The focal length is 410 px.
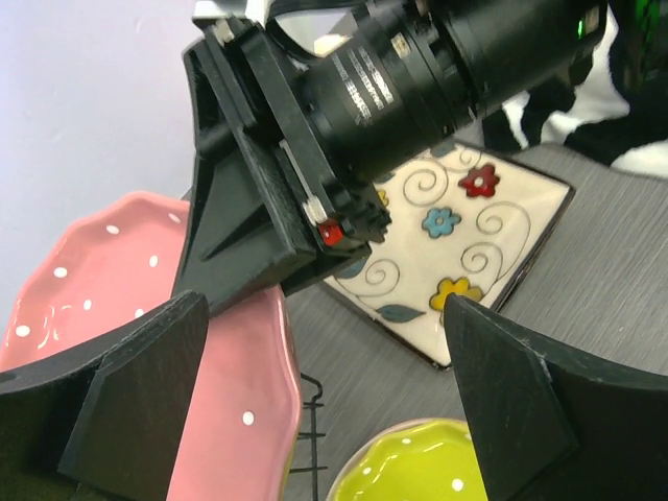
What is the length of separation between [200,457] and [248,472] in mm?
27

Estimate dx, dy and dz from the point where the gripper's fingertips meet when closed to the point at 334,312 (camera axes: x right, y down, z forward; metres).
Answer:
(0.003, 0.049, 0.309)

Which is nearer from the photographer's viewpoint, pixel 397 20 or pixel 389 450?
pixel 397 20

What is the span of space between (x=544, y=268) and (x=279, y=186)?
32.6 cm

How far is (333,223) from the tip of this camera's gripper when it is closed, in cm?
2.9

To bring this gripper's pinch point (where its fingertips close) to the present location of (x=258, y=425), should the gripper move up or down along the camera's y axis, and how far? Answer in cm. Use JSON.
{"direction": "down", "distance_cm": 5.4}

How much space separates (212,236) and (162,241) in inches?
2.18

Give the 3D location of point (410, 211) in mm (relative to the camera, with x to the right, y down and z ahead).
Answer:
(79, -44, 432)

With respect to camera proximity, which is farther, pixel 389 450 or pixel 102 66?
pixel 102 66

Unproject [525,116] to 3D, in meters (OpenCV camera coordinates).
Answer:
(0.208, -0.149, 0.444)

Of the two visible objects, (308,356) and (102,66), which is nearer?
(308,356)

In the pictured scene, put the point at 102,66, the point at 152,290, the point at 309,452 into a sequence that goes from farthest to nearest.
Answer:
the point at 102,66, the point at 309,452, the point at 152,290

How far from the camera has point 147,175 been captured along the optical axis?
609 mm

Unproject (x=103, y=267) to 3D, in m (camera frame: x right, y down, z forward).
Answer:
(-0.127, 0.008, 0.223)

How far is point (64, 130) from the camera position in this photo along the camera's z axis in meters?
0.51

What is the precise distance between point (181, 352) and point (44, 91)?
0.51 metres

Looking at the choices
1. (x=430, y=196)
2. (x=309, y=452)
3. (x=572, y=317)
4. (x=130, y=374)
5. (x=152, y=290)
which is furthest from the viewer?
(x=430, y=196)

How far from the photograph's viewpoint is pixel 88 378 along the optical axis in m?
0.08

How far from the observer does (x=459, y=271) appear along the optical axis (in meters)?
0.38

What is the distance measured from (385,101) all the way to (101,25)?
50.3 centimetres

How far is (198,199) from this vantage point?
17.2 centimetres

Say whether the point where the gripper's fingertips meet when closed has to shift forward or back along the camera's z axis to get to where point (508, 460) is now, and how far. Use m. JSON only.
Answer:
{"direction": "back", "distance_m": 0.052}

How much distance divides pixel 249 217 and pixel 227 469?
10.7cm

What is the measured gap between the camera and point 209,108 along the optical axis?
0.17 metres

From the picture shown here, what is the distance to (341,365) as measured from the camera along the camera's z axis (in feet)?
1.40

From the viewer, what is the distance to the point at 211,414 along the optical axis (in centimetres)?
18.3

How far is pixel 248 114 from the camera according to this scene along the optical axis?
0.496 ft
